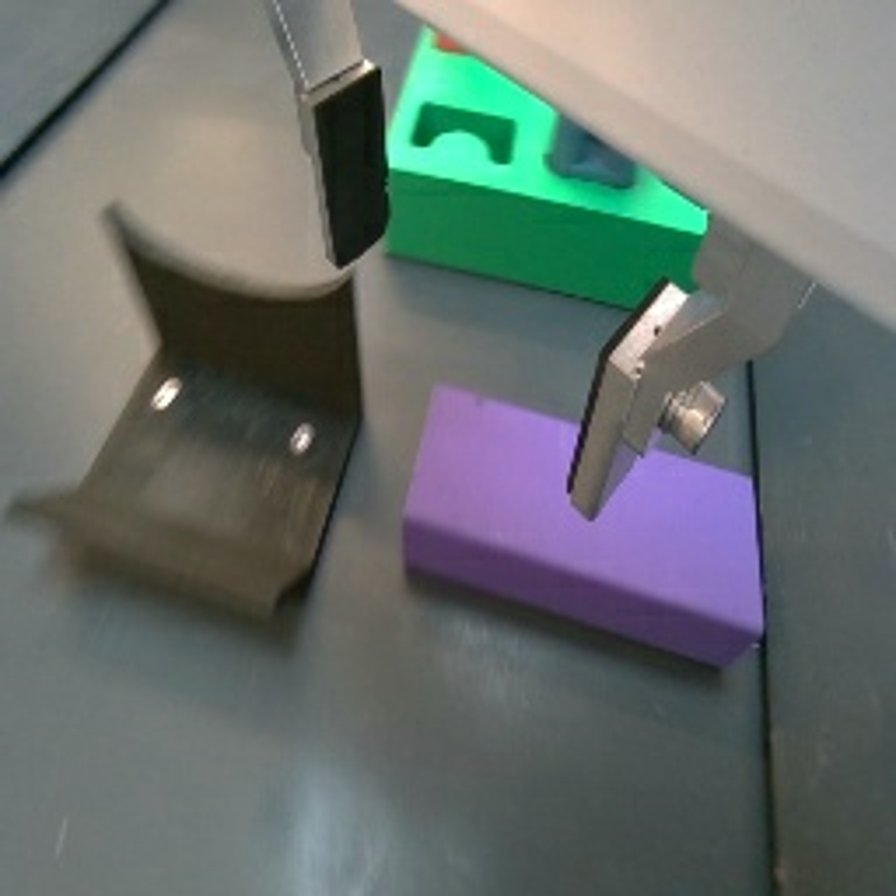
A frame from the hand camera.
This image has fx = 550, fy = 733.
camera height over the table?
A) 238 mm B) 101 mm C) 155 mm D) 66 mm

A

